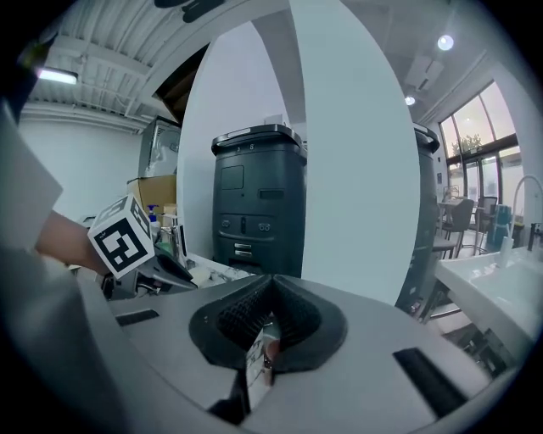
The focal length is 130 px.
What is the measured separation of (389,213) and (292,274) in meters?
0.590

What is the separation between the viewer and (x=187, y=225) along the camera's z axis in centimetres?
76.3

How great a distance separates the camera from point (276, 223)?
2.001 ft

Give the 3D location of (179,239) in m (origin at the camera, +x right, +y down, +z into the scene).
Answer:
(-0.247, 0.070, 0.293)

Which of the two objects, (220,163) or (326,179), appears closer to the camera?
(326,179)

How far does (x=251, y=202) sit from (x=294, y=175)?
0.824 ft

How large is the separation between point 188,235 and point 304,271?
818 mm

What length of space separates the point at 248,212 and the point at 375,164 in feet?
1.846

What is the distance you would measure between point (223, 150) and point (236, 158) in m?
0.121

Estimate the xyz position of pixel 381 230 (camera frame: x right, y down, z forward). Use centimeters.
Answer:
(18.8, 2.9, 18.2)

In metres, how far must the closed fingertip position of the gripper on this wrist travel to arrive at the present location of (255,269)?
0.635

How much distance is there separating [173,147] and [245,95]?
1.123 m

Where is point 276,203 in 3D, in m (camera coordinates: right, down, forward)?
(0.017, -0.049, 0.604)

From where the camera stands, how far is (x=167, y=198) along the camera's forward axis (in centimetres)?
73.5

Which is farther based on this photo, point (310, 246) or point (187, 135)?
point (187, 135)

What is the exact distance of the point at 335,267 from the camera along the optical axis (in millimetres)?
217

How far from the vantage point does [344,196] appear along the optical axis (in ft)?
0.661

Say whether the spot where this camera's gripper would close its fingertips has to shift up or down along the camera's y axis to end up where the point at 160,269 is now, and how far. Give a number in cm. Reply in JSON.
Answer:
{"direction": "down", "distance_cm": 4.5}

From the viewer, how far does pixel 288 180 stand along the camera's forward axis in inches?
23.36

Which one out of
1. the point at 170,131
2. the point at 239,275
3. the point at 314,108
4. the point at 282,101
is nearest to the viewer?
the point at 314,108

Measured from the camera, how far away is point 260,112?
1.583 metres

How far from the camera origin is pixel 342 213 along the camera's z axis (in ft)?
0.674

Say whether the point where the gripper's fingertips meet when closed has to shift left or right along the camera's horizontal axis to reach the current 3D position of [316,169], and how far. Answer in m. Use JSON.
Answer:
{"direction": "right", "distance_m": 0.085}

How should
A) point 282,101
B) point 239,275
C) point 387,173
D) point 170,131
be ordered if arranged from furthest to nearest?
point 282,101 > point 170,131 > point 239,275 > point 387,173

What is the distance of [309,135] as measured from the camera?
211mm

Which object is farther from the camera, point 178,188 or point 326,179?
point 178,188

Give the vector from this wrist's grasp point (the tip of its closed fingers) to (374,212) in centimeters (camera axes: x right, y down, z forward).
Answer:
(18.0, -5.5, 7.8)
